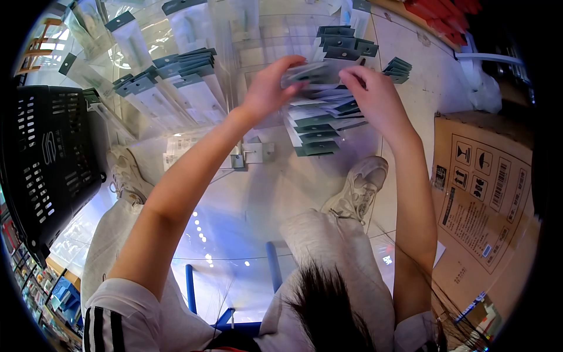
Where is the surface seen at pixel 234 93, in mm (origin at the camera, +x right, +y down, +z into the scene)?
(-86, -191, 384)

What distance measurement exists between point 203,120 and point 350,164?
0.397 m

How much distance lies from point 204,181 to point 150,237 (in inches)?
4.54

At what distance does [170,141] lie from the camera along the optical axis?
40.3cm

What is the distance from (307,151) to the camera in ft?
0.859

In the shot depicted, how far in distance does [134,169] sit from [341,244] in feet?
1.740

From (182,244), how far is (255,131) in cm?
43.8

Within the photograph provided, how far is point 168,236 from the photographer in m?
0.198

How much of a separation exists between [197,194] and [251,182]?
229mm

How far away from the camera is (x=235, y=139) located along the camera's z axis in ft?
0.898

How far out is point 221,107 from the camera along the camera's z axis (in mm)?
319

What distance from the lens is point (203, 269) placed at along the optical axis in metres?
0.553

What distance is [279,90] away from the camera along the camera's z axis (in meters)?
0.259

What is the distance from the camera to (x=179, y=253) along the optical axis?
538mm

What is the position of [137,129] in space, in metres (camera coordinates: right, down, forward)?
(-0.361, -0.127, 0.379)

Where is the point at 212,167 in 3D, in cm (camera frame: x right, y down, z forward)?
(-8.7, -1.3, 25.9)

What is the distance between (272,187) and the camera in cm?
47.7
